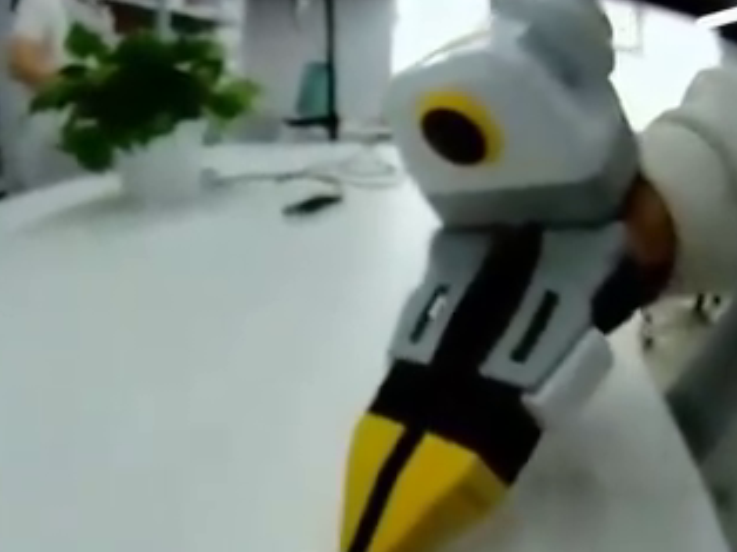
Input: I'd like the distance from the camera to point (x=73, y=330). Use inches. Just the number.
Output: 11.8
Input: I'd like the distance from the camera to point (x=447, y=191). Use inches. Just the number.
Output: 6.8
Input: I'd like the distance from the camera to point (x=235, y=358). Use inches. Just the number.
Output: 10.7
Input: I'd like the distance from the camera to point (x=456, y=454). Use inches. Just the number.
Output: 5.0
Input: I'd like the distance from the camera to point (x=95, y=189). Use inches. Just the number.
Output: 37.7
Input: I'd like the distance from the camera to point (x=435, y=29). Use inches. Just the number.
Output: 179.7
